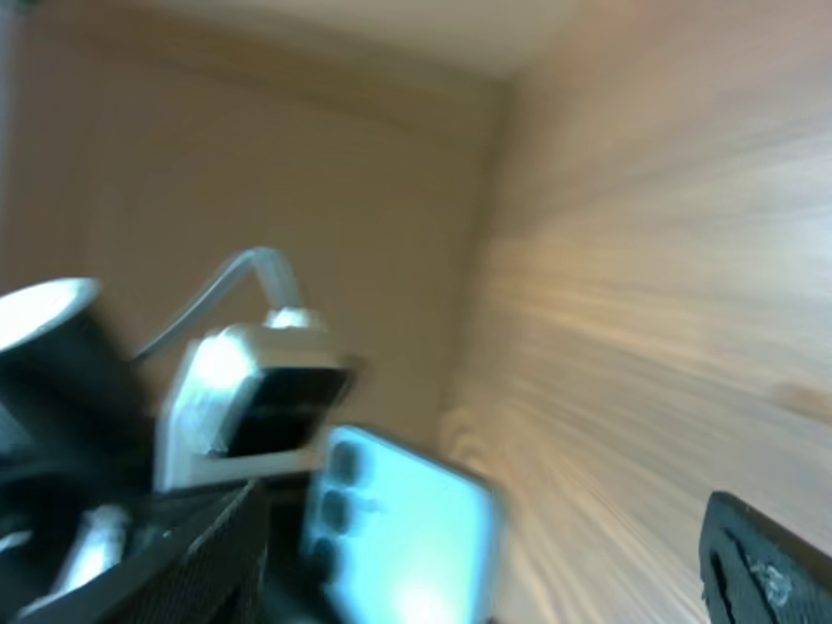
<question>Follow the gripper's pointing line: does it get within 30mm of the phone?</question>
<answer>no</answer>
